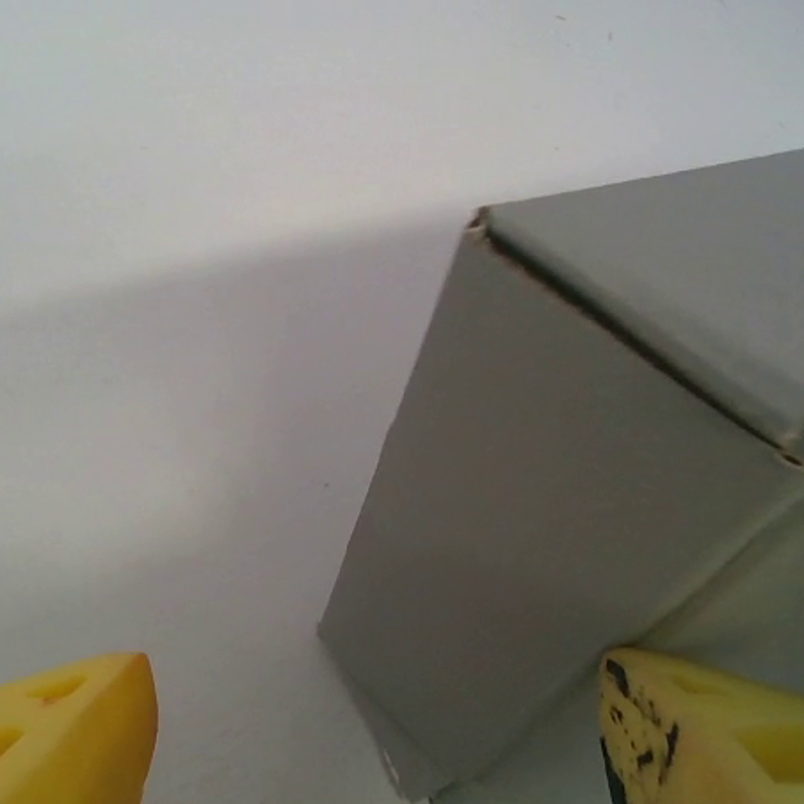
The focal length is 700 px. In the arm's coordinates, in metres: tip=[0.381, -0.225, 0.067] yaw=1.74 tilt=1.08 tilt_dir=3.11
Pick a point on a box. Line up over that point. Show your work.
Box: pixel (627, 458)
Going straight down, the gripper lands at: (282, 747)
Error right in the picture ≈ 0.012 m
Error up in the picture ≈ 0.015 m
Picture right, in the arm's axes = (cos(yaw), sin(yaw)) = (cos(1.74), sin(1.74)) = (-0.168, 0.986)
Picture up, in the arm's axes = (-sin(yaw), cos(yaw)) = (-0.986, -0.168)
Move = error right × picture right + error up × picture up = 0.012 × (-0.168, 0.986) + 0.015 × (-0.986, -0.168) = (-0.017, 0.009) m
Target = tip + move = (0.381, -0.225) + (-0.017, 0.009) = (0.364, -0.216) m
Distance to move = √((-0.017)² + 0.009²) = 0.019 m
Lined up to begin with (within 0.02 m)? 0.019 < 0.02, so yes
